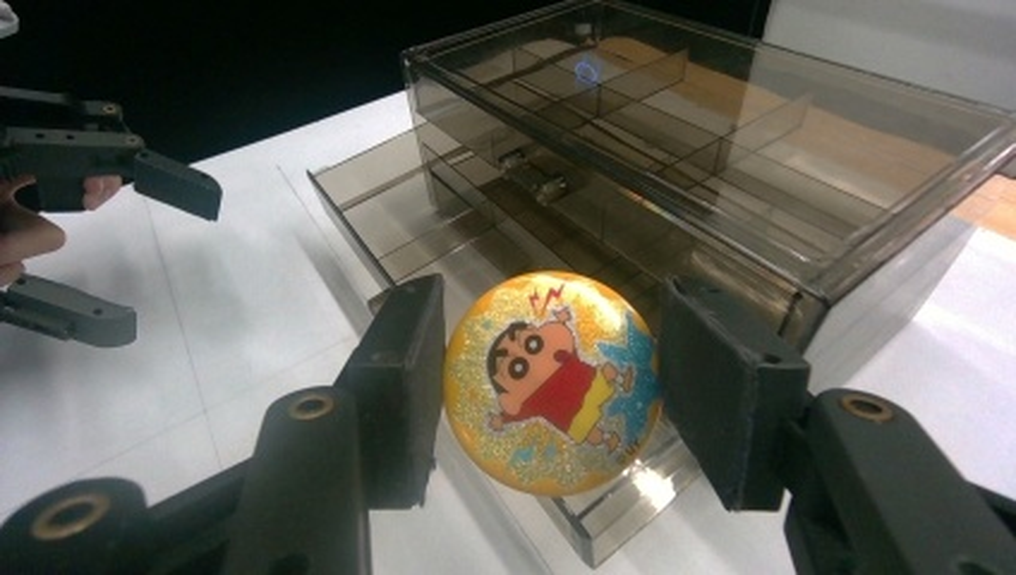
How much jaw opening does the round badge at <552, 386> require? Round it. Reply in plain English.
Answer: The round badge at <552, 386>: about 0.04 m.
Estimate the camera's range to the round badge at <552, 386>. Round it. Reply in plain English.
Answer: It's 0.09 m away.
